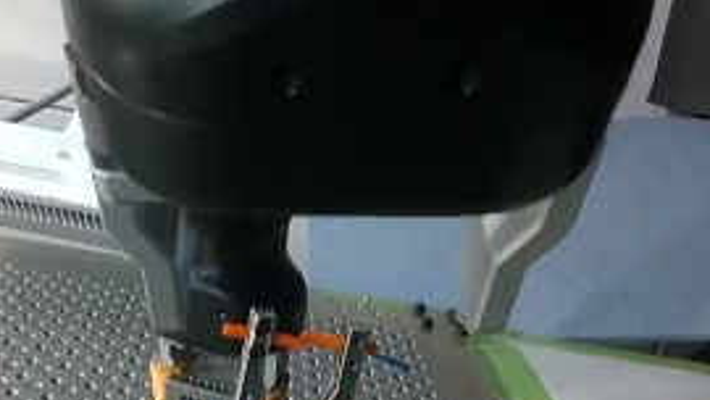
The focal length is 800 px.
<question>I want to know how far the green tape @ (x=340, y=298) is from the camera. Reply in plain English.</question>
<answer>Looking through the camera, the green tape @ (x=340, y=298) is about 68.8cm away.</answer>
